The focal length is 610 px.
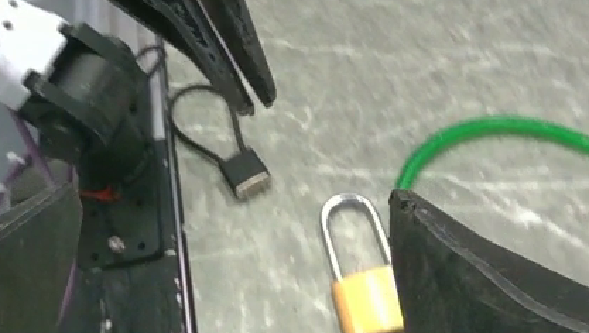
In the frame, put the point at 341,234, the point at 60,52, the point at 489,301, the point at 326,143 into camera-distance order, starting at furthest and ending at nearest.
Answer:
the point at 326,143 > the point at 341,234 > the point at 60,52 > the point at 489,301

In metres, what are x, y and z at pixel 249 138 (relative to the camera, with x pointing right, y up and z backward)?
(-0.041, 0.025, -0.547)

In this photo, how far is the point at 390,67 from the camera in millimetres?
568

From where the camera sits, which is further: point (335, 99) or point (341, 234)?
point (335, 99)

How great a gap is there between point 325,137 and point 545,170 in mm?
178

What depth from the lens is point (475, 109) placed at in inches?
21.01

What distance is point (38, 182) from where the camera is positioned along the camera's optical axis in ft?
1.780

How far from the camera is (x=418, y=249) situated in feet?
0.404

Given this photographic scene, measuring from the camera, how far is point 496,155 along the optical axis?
0.508 meters

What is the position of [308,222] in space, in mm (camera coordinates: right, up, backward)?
(10, -44, -499)

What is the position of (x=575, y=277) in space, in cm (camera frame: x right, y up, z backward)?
(19.8, -7.8, -45.2)

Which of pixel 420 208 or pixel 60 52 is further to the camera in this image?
pixel 60 52

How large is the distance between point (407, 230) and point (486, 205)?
377 millimetres

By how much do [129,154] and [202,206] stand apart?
0.076 metres

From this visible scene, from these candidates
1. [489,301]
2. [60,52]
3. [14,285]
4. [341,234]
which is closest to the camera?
[489,301]

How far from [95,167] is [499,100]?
0.345m

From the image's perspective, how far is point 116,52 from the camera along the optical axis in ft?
1.439

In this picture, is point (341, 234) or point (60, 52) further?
point (341, 234)

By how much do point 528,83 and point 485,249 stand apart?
1.556ft

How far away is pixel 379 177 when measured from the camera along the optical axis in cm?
51.1

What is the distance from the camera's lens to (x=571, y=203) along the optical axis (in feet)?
1.575

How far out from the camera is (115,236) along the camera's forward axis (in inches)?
19.73
